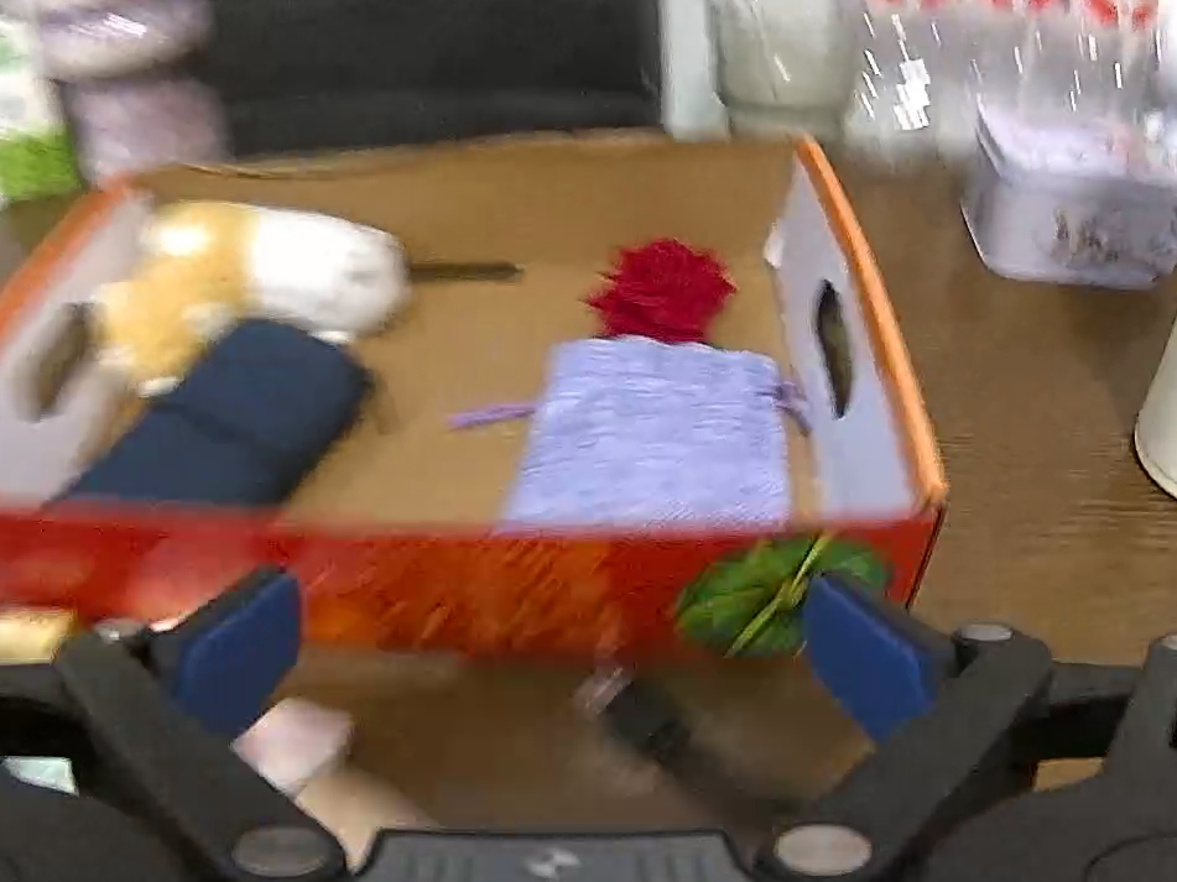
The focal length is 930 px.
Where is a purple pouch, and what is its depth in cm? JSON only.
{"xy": [647, 433], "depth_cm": 32.3}
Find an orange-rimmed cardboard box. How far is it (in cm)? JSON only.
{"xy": [392, 544], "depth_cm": 22.1}
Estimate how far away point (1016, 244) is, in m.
0.406
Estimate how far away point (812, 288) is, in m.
0.350
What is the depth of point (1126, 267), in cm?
39.5
